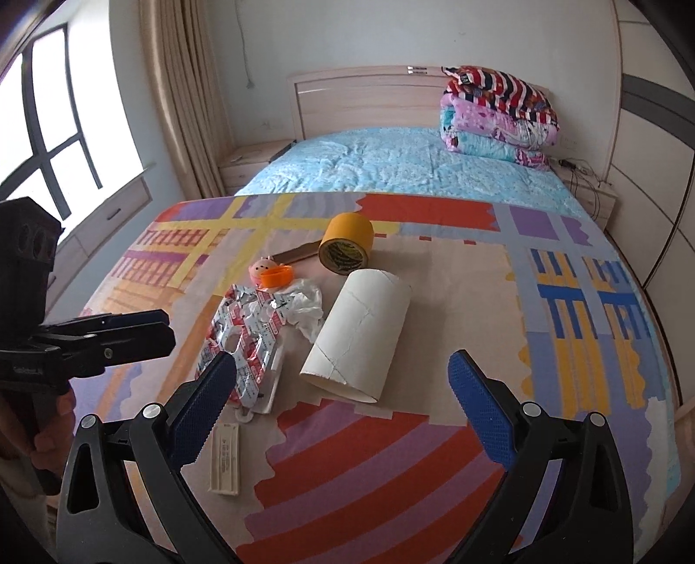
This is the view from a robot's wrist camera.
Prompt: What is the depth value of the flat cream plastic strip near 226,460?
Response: Approximately 14.8 cm.

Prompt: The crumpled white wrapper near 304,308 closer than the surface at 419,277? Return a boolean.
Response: true

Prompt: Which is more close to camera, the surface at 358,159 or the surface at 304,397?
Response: Looks like the surface at 304,397.

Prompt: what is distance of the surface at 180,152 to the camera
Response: 129.1 cm.

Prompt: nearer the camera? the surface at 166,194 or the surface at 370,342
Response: The surface at 370,342 is closer.

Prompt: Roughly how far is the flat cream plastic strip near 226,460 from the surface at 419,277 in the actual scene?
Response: Roughly 22.8 cm in a straight line.

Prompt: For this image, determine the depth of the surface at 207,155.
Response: About 151.0 cm.

